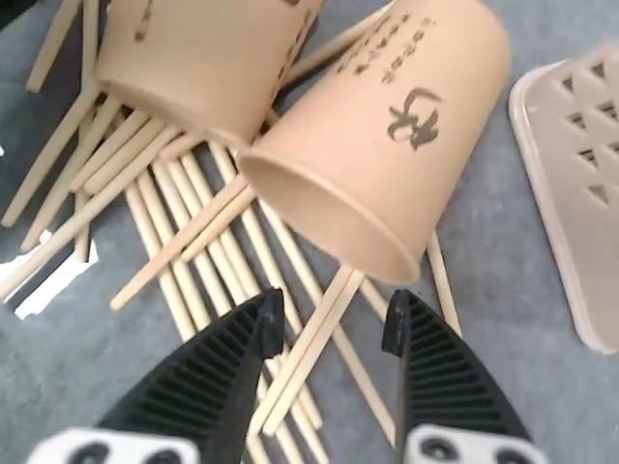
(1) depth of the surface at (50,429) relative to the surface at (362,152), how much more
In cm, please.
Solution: Roughly 5.0 cm.
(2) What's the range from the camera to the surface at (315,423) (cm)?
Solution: Roughly 19.2 cm.
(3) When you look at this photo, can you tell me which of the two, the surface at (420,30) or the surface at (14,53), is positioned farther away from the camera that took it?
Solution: The surface at (14,53).
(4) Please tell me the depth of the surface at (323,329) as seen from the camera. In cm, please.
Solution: Roughly 19.3 cm.
